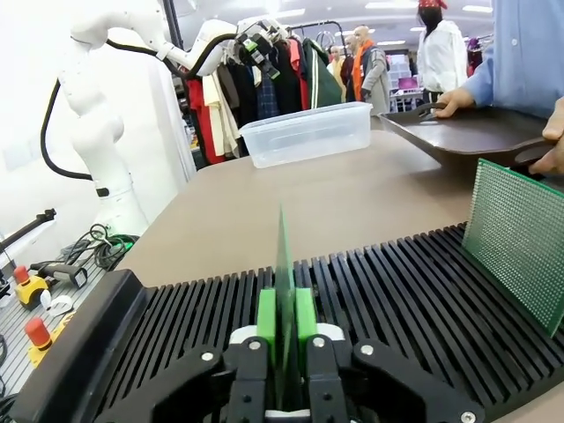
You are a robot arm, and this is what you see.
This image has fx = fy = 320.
Q1. Give me the depth of the black rack at (x=388, y=291).
A1. Roughly 21.0 centimetres from the viewpoint.

Q2. What distance separates point (x=484, y=350) from the camera?
A2. Depth: 13.6 centimetres.

Q3. How far back from the lens is point (x=268, y=95)?
A3. Around 180.7 centimetres.

